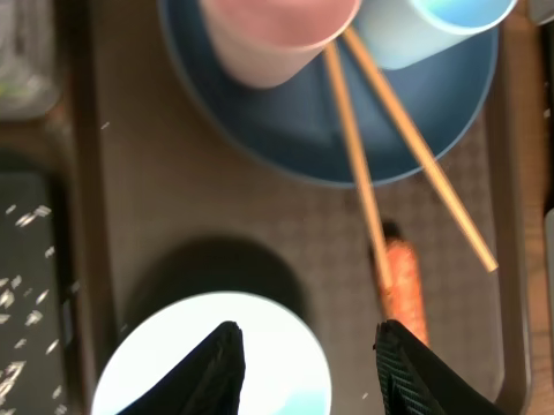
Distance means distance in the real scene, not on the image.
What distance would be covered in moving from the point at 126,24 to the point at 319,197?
161 mm

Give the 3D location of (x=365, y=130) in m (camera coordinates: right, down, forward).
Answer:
(0.061, -0.053, 0.255)

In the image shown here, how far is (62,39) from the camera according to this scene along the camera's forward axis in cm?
22.3

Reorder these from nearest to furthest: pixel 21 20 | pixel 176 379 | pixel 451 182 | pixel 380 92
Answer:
pixel 176 379 → pixel 21 20 → pixel 380 92 → pixel 451 182

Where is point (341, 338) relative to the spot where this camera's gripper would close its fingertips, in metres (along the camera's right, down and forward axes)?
(0.038, 0.057, 0.160)

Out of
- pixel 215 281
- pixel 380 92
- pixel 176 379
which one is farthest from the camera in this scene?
pixel 215 281

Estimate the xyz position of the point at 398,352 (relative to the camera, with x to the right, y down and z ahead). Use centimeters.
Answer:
(2.5, 2.9, 7.4)

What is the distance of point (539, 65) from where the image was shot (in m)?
0.29

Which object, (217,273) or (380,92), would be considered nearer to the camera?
(380,92)

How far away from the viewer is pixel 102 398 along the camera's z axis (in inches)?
7.21

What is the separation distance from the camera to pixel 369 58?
0.22 m

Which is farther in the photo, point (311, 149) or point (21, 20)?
point (311, 149)

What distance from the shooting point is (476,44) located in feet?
0.76

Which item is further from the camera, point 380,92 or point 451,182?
point 451,182

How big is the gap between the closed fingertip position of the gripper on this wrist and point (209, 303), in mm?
119

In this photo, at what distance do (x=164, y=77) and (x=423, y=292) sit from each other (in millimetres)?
229

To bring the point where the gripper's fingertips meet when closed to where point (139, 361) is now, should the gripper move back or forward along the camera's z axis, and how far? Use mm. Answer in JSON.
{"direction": "forward", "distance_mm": 110}

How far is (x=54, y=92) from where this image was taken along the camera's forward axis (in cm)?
21.9

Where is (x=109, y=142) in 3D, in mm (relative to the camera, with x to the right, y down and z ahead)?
(-100, -39, 233)

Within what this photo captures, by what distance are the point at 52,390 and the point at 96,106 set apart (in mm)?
168

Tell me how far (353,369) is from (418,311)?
6.2 cm

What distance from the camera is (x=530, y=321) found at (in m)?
0.28

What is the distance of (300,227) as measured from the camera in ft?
0.83

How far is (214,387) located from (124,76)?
0.705ft

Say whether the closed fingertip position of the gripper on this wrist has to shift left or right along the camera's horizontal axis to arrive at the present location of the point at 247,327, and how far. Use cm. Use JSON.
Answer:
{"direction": "left", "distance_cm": 2.4}

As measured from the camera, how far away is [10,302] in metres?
0.22

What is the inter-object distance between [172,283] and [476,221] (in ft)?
0.73
